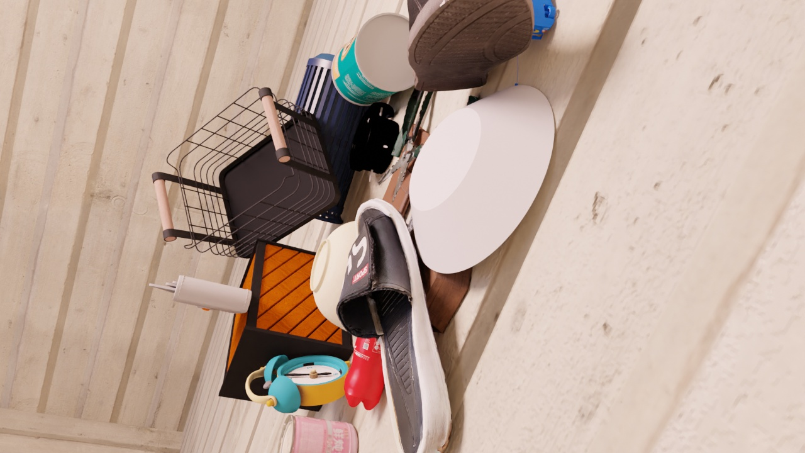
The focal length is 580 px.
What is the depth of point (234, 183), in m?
0.764
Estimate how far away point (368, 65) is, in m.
0.760
